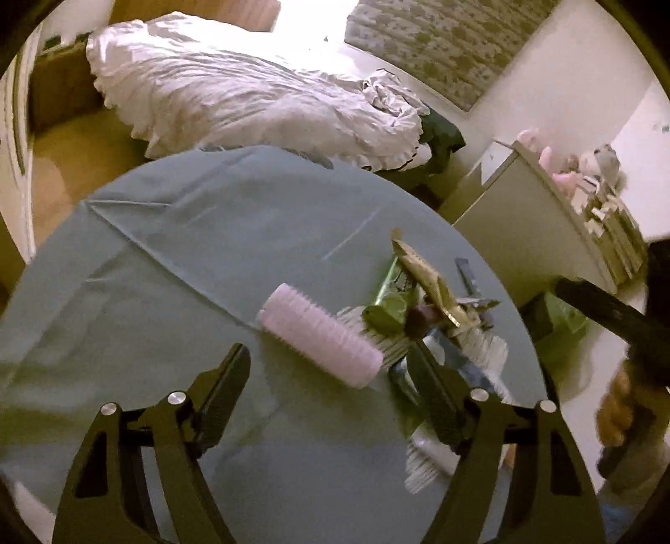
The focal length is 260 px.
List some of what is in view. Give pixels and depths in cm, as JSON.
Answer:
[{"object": "white duvet", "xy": [251, 96], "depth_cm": 49.6}, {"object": "gold wrapper", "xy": [424, 275], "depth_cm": 20.1}, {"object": "blue cloth", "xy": [176, 251], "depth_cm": 14.3}, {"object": "pale cabinet", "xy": [523, 234], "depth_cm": 59.5}, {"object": "green wrapper", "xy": [387, 298], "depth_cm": 18.3}, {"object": "pink ribbed cylinder", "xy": [320, 334], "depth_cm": 13.1}]

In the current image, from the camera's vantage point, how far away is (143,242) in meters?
0.13

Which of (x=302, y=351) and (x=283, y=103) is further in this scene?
(x=283, y=103)

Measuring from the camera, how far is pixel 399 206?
30.6 centimetres

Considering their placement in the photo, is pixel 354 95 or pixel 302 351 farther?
pixel 354 95

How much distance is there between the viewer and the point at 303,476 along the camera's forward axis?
0.356 ft

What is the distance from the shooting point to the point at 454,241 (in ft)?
1.10

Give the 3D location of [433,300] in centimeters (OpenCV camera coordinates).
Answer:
(8.3, 1.6, 19.4)

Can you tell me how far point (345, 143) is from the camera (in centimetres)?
55.1

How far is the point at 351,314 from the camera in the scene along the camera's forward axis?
0.608ft

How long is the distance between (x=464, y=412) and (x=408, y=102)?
164.9cm

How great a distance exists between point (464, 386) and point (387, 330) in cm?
10.6

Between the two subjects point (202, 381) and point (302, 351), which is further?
point (302, 351)

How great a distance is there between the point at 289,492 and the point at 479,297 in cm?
29.2

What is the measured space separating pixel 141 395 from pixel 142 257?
3.21 inches

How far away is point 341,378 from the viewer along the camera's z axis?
13.3cm

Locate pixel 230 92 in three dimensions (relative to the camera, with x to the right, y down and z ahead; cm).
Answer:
(-25.3, -47.9, 49.7)

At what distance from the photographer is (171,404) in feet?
0.21
